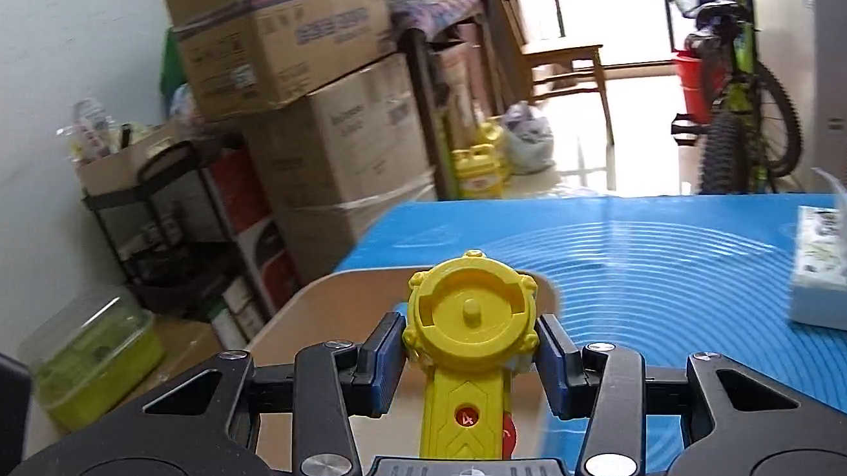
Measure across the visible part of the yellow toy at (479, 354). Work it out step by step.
Real size ≈ 3.2 cm
Edge pixels: (406, 353), (532, 356)
Size in the image = √((532 - 406)² + (356 - 353)²) = 126 px
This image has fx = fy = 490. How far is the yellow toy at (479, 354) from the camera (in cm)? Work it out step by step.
Depth = focal length · real size / size in the image = 490 · 3.2 / 126 = 12.4 cm
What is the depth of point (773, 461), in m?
0.05
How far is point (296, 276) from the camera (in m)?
1.25
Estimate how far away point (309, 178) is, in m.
1.02
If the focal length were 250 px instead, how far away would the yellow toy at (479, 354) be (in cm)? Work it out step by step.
Depth = focal length · real size / size in the image = 250 · 3.2 / 126 = 6.3 cm
